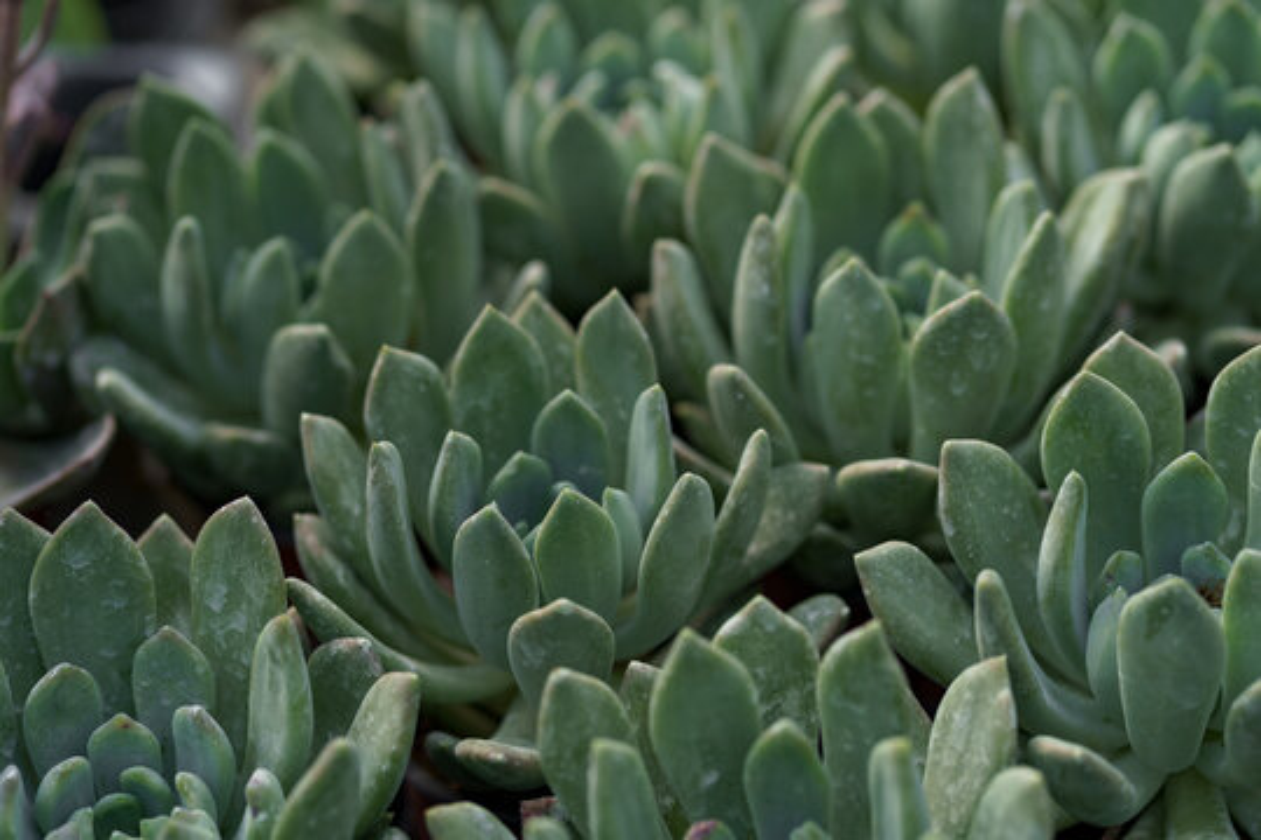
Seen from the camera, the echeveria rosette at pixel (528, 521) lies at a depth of 0.486 m.
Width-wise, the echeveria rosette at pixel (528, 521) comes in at 0.098 m.
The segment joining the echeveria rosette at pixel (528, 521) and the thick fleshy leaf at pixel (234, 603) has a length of 0.058 m.
